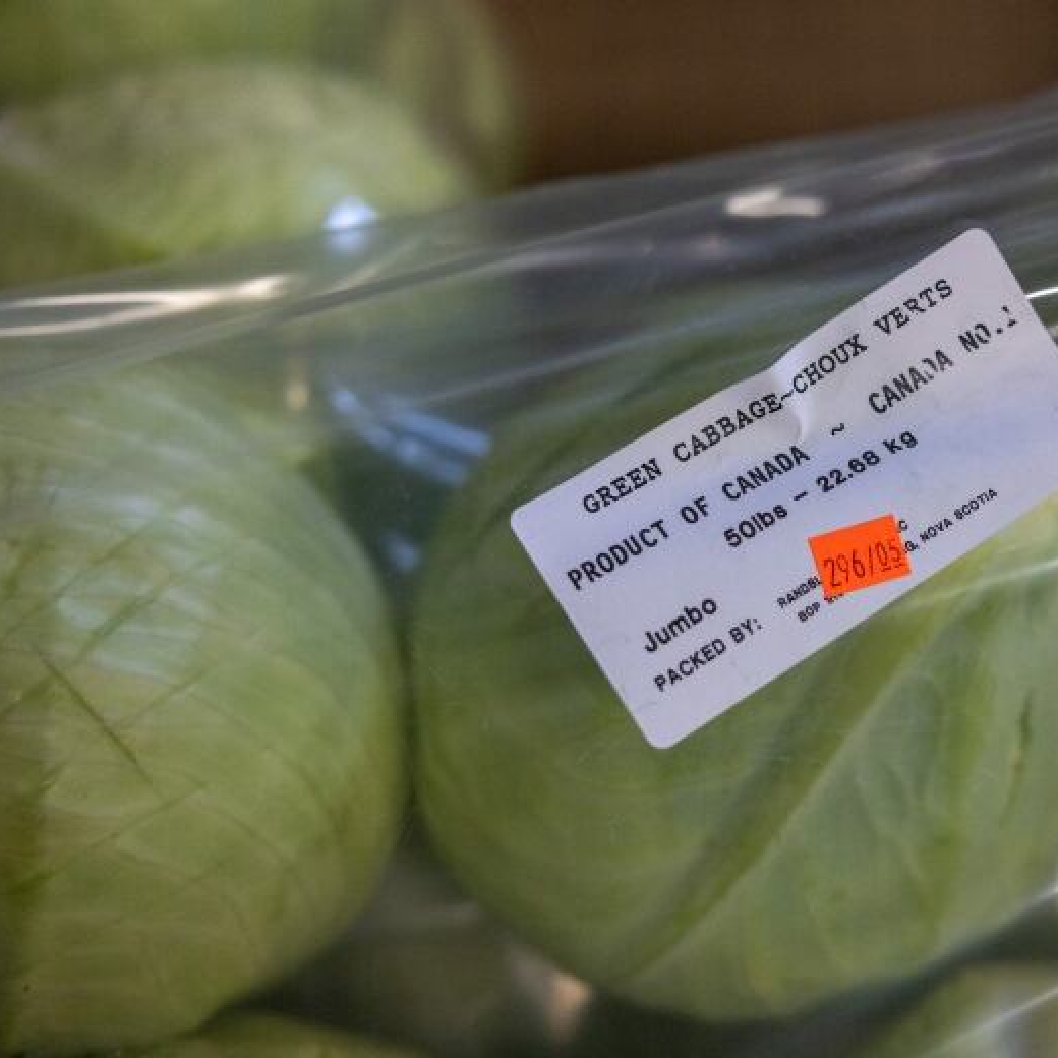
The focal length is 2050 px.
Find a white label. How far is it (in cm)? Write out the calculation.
Location: (812, 468)
Endpoints: (580, 633), (1050, 340)
Apparent span = √((1050 − 580)² + (633 − 340)²) = 554 px
Actual span ≈ 11.8 cm
Distance from the camera = focal length × actual span / apparent span = 2050 × 11.8 / 554 = 43.7 cm
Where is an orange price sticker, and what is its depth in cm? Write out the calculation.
Location: (859, 556)
Endpoints: (818, 568), (904, 544)
Apparent span = √((904 − 818)² + (568 − 544)²) = 89 px
Actual span ≈ 1.9 cm
Distance from the camera = focal length × actual span / apparent span = 2050 × 1.9 / 89 = 43.8 cm
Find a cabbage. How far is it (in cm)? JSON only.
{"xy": [768, 784], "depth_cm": 43.5}
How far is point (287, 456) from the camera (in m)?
0.48
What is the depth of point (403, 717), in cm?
45.8
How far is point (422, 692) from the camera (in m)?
0.46
